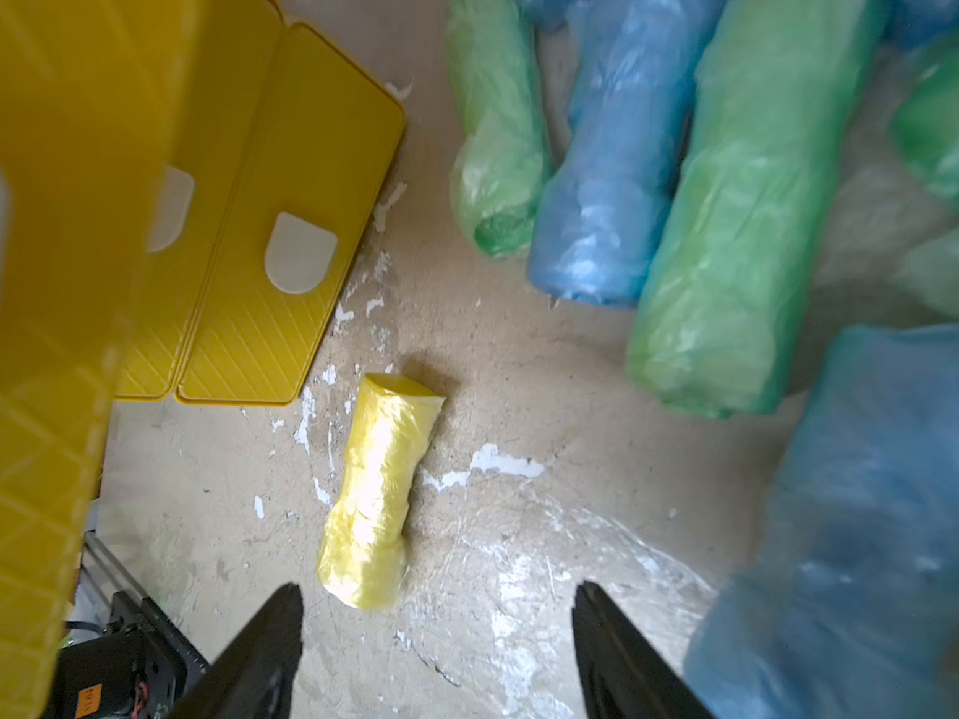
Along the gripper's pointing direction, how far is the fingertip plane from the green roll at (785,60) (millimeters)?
Approx. 60 millimeters.
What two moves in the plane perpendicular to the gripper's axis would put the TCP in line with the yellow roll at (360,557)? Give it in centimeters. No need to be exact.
Move 4 centimeters left and 7 centimeters down.
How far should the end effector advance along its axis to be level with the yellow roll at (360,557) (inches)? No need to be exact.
About 3 inches along the axis.
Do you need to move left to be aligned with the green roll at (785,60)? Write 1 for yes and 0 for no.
0
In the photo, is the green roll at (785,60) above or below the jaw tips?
In the photo, the green roll at (785,60) is above the jaw tips.
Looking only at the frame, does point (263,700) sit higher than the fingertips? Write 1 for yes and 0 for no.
0.
